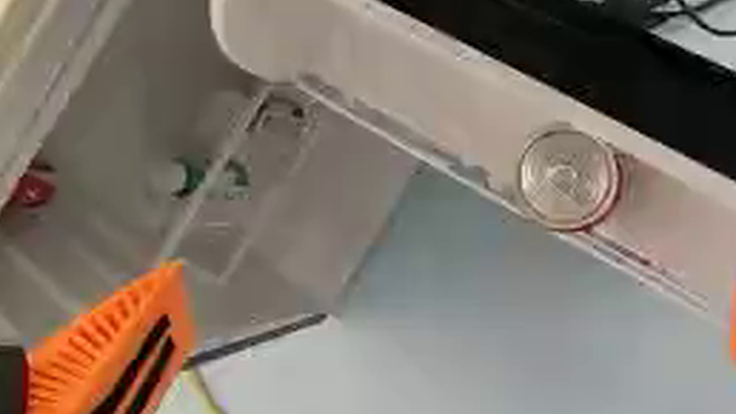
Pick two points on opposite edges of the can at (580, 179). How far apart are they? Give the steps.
Physical size ≈ 5.2 cm
Edges: (517, 179), (620, 179)
Size in pixels = 620 - 517 = 103 px
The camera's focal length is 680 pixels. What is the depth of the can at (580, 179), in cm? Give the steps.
Distance = focal length × physical size / size in pixels = 680 × 5.2 / 103 = 34.3 cm
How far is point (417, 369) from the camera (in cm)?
107.8
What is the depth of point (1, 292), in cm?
63.5
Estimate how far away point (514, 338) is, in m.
1.051
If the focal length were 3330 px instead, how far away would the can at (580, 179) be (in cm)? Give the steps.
Distance = focal length × physical size / size in pixels = 3330 × 5.2 / 103 = 168.1 cm
